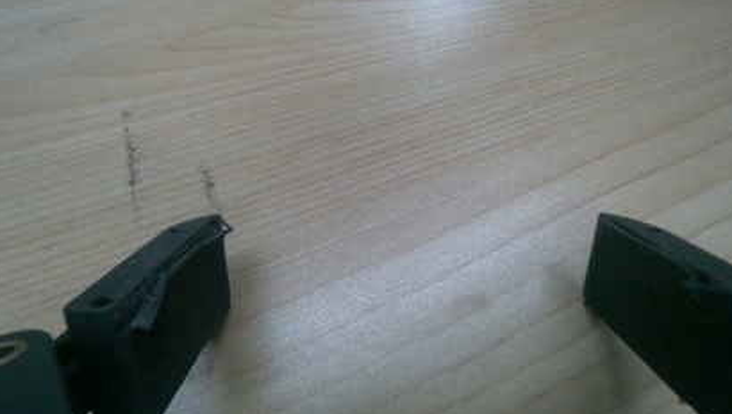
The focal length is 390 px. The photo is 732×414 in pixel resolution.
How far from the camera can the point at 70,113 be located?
12.8 cm

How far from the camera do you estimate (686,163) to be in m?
0.118

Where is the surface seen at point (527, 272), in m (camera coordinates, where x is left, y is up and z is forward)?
(-0.043, -0.017, 0.103)

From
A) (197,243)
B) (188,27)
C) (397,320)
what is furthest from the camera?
(188,27)

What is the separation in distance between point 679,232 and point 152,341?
5.16 inches

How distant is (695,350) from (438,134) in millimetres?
82

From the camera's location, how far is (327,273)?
0.103 meters

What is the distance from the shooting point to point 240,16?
147 millimetres

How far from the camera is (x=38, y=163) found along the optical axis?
0.119 meters

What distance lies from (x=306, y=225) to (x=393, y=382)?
0.153 feet

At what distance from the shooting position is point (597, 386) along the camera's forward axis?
0.296ft

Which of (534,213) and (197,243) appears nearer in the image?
(197,243)

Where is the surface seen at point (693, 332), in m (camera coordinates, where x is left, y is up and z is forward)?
(-0.052, -0.020, 0.061)

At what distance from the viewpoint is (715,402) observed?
0.198ft

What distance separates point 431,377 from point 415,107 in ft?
0.267

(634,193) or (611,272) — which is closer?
(611,272)

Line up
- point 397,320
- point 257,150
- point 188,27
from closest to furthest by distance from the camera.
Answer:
point 397,320
point 257,150
point 188,27

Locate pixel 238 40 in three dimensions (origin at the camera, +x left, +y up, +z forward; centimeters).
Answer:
(4.7, 6.1, 14.2)

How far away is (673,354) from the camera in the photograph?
6.5cm

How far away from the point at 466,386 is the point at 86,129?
13.7 cm

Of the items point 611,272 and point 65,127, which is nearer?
point 611,272

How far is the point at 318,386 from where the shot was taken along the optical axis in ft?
0.296

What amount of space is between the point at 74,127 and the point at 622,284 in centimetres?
15.9
